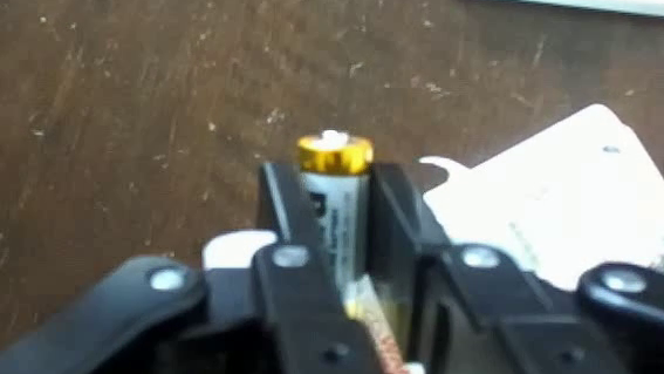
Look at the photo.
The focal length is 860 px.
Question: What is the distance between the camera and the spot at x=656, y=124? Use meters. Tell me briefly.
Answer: From where the picture was taken, the spot at x=656, y=124 is about 0.254 meters away.

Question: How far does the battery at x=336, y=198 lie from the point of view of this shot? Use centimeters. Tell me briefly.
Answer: In this image, the depth of the battery at x=336, y=198 is roughly 16.6 centimeters.

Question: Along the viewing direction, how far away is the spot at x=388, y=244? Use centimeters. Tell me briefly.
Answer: The z-distance from the camera to the spot at x=388, y=244 is 15.2 centimeters.

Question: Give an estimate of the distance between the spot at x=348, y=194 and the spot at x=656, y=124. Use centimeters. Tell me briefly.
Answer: The distance of the spot at x=348, y=194 from the spot at x=656, y=124 is about 12.3 centimeters.

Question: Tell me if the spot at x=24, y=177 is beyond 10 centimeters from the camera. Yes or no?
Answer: Yes.

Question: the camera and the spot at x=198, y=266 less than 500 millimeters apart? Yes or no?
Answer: Yes.

